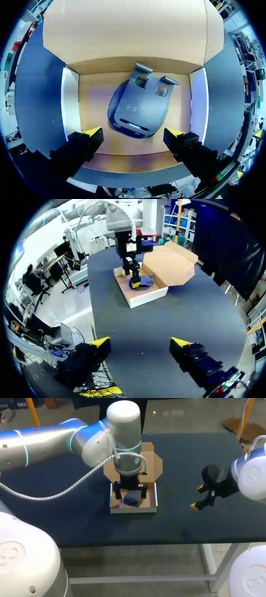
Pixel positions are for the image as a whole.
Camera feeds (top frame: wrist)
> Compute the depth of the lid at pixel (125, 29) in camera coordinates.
6.6 cm
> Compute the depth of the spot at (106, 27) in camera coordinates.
6.2 cm
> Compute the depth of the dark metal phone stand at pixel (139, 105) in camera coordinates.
10.4 cm
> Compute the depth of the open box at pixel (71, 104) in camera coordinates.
10.5 cm
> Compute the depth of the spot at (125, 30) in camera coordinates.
6.6 cm
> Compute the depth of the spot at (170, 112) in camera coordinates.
12.5 cm
